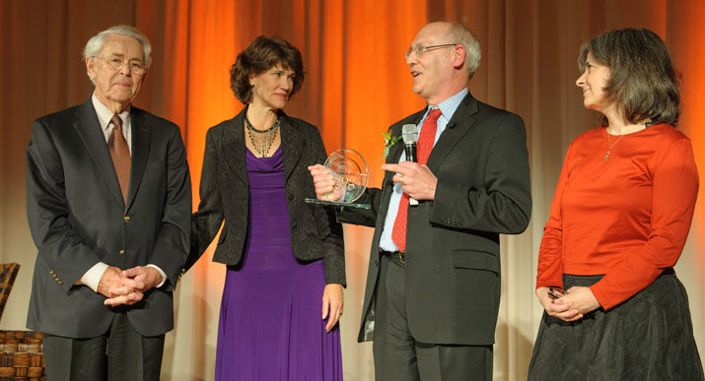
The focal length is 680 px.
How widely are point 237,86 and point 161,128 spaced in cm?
50

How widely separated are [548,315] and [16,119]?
4.44 metres

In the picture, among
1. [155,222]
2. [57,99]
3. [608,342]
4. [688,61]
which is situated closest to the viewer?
[608,342]

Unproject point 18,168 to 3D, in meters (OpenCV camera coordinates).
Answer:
(-2.57, -0.17, 5.21)

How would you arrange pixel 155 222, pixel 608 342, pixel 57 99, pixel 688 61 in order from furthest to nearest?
pixel 57 99 > pixel 688 61 > pixel 155 222 > pixel 608 342

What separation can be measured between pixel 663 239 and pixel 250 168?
1653 millimetres

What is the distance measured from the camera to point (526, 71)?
178 inches

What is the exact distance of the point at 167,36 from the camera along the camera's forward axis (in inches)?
199

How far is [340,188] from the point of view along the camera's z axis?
8.38ft

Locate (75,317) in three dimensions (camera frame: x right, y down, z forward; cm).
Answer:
(-97, 44, 236)

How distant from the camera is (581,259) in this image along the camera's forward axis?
2232 millimetres

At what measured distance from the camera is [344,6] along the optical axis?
16.0ft

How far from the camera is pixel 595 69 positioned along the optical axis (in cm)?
232

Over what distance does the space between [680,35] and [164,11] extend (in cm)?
359

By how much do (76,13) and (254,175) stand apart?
3083 millimetres

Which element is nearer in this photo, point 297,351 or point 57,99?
point 297,351

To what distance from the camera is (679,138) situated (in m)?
2.13

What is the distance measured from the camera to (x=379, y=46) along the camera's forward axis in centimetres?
482

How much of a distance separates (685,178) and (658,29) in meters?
2.54

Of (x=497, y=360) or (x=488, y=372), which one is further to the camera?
(x=497, y=360)

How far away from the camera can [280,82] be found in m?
3.02

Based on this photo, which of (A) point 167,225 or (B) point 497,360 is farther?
(B) point 497,360

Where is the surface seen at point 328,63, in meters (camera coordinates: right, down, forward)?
(-0.17, -0.92, 4.88)
